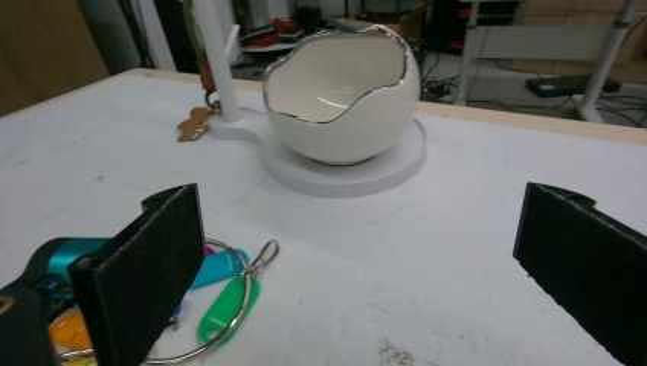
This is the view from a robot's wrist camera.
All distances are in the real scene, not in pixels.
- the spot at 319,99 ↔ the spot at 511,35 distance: 1661mm.
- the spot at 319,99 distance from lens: 338mm.
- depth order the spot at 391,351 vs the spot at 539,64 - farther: The spot at 539,64.
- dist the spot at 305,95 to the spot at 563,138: 264mm.
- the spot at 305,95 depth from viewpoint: 332mm.
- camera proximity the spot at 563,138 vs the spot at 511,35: The spot at 563,138.
